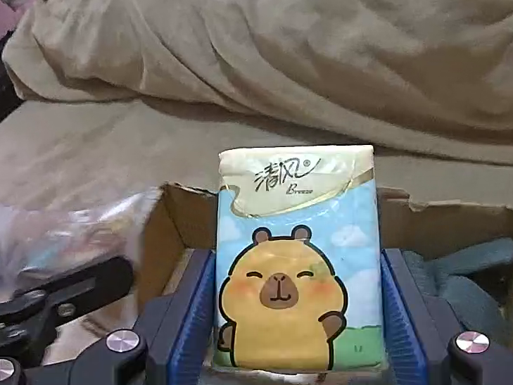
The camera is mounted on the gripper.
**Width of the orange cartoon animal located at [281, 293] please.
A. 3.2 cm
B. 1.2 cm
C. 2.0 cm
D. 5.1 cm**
A

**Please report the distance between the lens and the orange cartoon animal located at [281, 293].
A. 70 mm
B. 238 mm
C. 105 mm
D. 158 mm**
C

